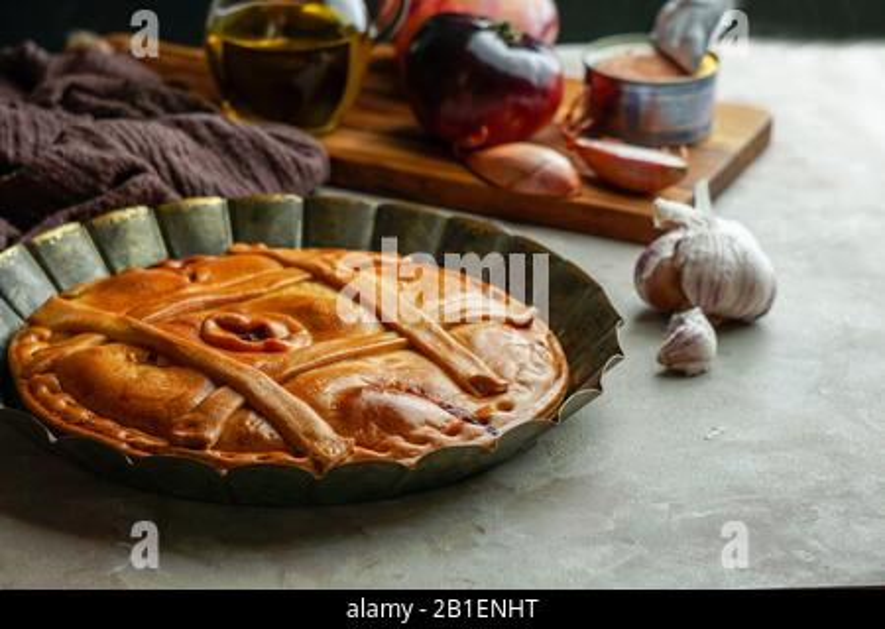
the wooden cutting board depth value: 126.1 centimeters
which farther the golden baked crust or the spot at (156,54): the spot at (156,54)
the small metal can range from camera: 127.8 centimeters
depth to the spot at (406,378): 99.3 centimeters
